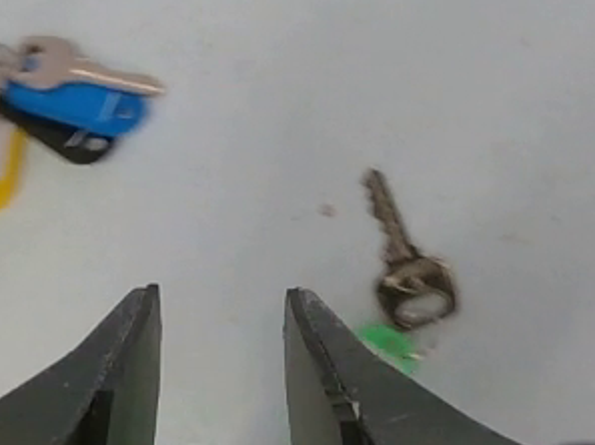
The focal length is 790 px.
Would you say the surface at (145, 387) is behind the surface at (423, 333), depth-wise, from the camera's view?
Options: No | Yes
Answer: No
From this vantage point, how far off is the surface at (551, 169)?
Options: 12.4 centimeters | 2.8 centimeters | 5.9 centimeters | 26.2 centimeters
Answer: 26.2 centimeters
i need the depth for the surface at (15, 433)
Options: 7.9 centimeters | 36.4 centimeters | 3.7 centimeters | 17.0 centimeters
Answer: 7.9 centimeters
In this picture, how far from the camera is the surface at (423, 337)?
Options: 43.5 centimeters | 25.2 centimeters
Answer: 25.2 centimeters
